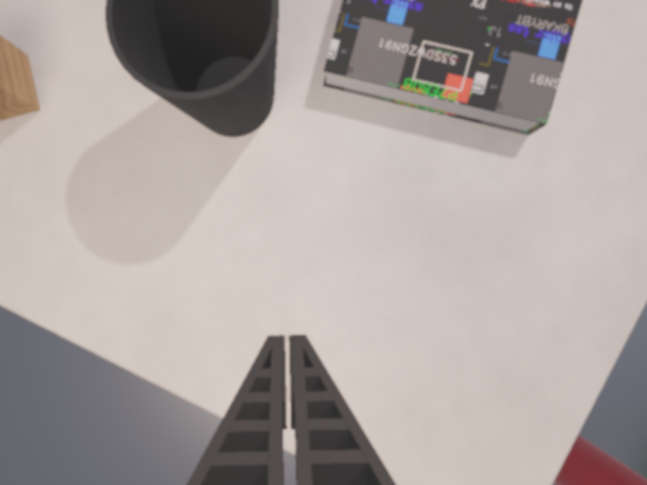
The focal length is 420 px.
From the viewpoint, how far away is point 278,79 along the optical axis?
28.0 centimetres

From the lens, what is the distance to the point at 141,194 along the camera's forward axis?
0.903 feet

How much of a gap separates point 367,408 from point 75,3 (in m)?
0.332

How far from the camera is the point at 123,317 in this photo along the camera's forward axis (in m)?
0.271

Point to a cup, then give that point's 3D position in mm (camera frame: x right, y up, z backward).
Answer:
(199, 26), at (-71, 122, -243)

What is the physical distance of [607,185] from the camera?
281mm

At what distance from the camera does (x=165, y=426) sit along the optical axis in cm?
117.6

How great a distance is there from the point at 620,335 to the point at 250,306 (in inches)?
9.04

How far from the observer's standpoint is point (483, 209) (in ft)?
0.915

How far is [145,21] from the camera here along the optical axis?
209mm

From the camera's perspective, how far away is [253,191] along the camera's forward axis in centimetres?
27.7

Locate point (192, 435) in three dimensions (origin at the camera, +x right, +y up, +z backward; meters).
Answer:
(-0.384, -0.566, -1.176)

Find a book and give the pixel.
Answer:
(462, 24)

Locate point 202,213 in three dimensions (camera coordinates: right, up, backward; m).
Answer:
(-0.081, 0.019, -0.275)
